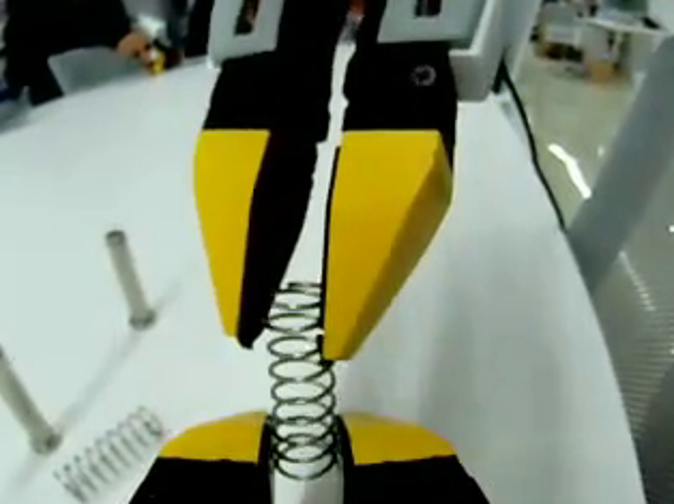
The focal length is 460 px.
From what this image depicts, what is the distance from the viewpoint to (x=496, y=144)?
18.91 inches

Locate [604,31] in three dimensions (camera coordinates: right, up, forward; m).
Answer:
(2.983, 2.267, 3.901)

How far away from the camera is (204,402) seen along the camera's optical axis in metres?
0.20

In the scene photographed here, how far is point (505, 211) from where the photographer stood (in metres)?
0.34

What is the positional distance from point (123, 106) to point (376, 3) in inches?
35.88

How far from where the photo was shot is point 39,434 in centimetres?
15.8

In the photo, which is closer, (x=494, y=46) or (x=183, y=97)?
(x=494, y=46)

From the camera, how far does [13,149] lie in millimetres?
640

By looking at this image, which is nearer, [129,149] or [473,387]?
[473,387]

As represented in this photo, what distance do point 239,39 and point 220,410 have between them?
6.15 inches

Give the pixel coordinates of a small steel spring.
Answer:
(295, 395)

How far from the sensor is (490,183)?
0.39m

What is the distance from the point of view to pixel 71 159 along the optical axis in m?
0.54

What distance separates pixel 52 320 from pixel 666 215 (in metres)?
0.41

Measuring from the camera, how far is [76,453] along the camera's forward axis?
0.17 metres

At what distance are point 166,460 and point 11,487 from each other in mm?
137

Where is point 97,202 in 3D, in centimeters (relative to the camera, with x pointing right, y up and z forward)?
(-23.6, 4.5, 40.4)
